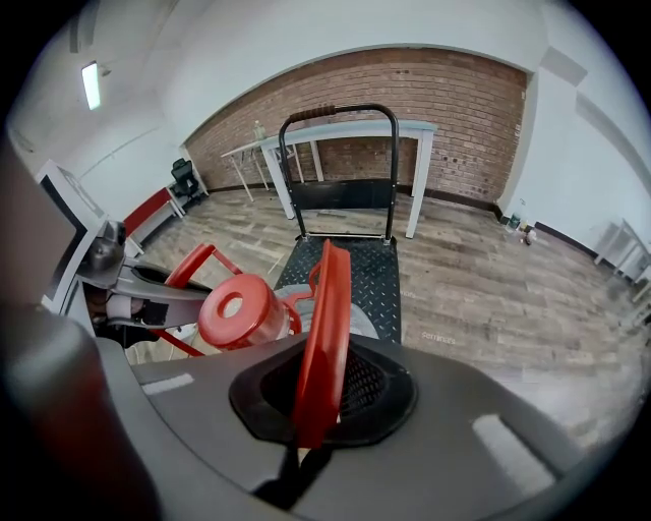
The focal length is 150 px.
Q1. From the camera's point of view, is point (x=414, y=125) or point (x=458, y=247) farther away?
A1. point (x=458, y=247)

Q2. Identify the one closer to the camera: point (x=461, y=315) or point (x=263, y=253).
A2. point (x=461, y=315)

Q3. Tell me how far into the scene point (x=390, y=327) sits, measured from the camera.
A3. 52.2 cm

